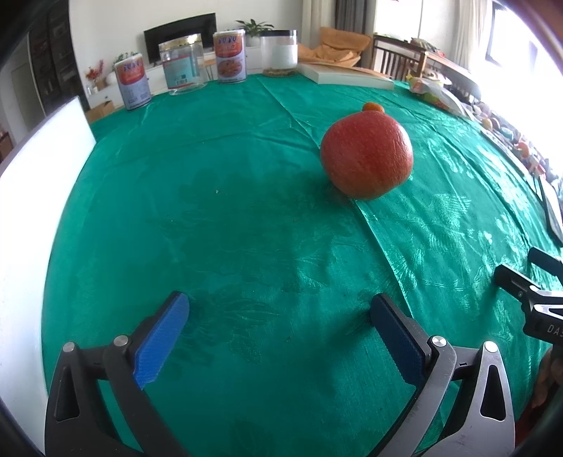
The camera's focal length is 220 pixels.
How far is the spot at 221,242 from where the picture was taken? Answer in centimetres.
13.7 centimetres.
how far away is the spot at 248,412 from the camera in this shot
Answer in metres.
0.078 metres.
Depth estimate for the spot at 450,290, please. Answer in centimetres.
11.2 centimetres.
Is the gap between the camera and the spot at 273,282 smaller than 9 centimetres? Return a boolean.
False
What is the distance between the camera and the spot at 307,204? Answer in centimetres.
15.5 centimetres.
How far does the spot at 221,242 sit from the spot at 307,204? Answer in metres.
0.066 metres.
